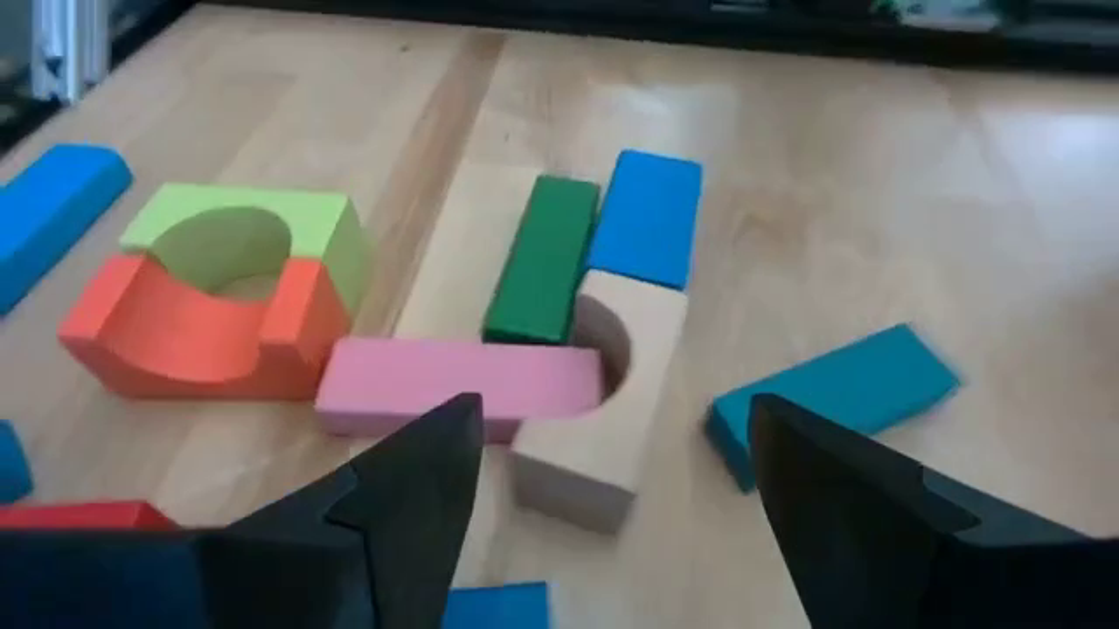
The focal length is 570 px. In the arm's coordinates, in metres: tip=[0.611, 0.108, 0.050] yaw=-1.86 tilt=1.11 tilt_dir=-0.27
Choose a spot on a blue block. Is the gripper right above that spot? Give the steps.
Blue block: pixel (647, 214)
Spot straight below the gripper: (615, 463)
Offset right in the picture ≈ 0.015 m
Offset up in the picture ≈ 0.084 m
Picture right, in the arm's axes = (cos(yaw), sin(yaw)) = (cos(-1.86), sin(-1.86)) = (-0.285, -0.958)
Picture up, in the arm's axes = (-sin(yaw), cos(yaw)) = (0.958, -0.285)
Move = offset right * picture right + offset up * picture up = 0.015 * (-0.285, -0.958) + 0.084 * (0.958, -0.285) = (0.076, -0.038) m
New position = tip + move = (0.611, 0.108) + (0.076, -0.038) = (0.687, 0.070) m
Distance to move = sqrt(0.076^2 + (-0.038)^2) = 0.085 m
Lined up (within 0.02 m)? 0.085 >= 0.02, so no
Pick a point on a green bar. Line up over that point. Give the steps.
Green bar: pixel (544, 259)
Spot straight below the gripper: (615, 463)
Offset right in the picture ≈ -0.018 m
Offset up in the picture ≈ 0.075 m
Picture right, in the arm's axes = (cos(yaw), sin(yaw)) = (cos(-1.86), sin(-1.86)) = (-0.285, -0.958)
Picture up, in the arm's axes = (-sin(yaw), cos(yaw)) = (0.958, -0.285)
Move = offset right * picture right + offset up * picture up = -0.018 * (-0.285, -0.958) + 0.075 * (0.958, -0.285) = (0.077, -0.004) m
New position = tip + move = (0.611, 0.108) + (0.077, -0.004) = (0.688, 0.104) m
Distance to move = sqrt(0.077^2 + (-0.004)^2) = 0.077 m
Lined up before the move (within 0.02 m)? 0.077 >= 0.02, so no
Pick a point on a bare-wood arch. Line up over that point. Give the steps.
Bare-wood arch: pixel (602, 420)
Spot straight below the gripper: (615, 463)
Offset right in the picture ≈ -0.002 m
Offset up in the picture ≈ 0.010 m
Picture right, in the arm's axes = (cos(yaw), sin(yaw)) = (cos(-1.86), sin(-1.86)) = (-0.285, -0.958)
Picture up, in the arm's axes = (-sin(yaw), cos(yaw)) = (0.958, -0.285)
Move = offset right * picture right + offset up * picture up = -0.002 * (-0.285, -0.958) + 0.010 * (0.958, -0.285) = (0.010, -0.001) m
New position = tip + move = (0.611, 0.108) + (0.010, -0.001) = (0.621, 0.107) m
Distance to move = sqrt(0.010^2 + (-0.001)^2) = 0.010 m
Lined up before the move (within 0.02 m)? 0.010 < 0.02, so yes
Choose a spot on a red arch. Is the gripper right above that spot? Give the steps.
Red arch: pixel (184, 332)
Spot straight below the gripper: (615, 463)
Offset right in the picture ≈ -0.119 m
Offset up in the picture ≈ 0.043 m
Picture right, in the arm's axes = (cos(yaw), sin(yaw)) = (cos(-1.86), sin(-1.86)) = (-0.285, -0.958)
Picture up, in the arm's axes = (-sin(yaw), cos(yaw)) = (0.958, -0.285)
Move = offset right * picture right + offset up * picture up = -0.119 * (-0.285, -0.958) + 0.043 * (0.958, -0.285) = (0.075, 0.102) m
New position = tip + move = (0.611, 0.108) + (0.075, 0.102) = (0.686, 0.210) m
Distance to move = sqrt(0.075^2 + 0.102^2) = 0.127 m
Lined up (within 0.02 m)? 0.127 >= 0.02, so no
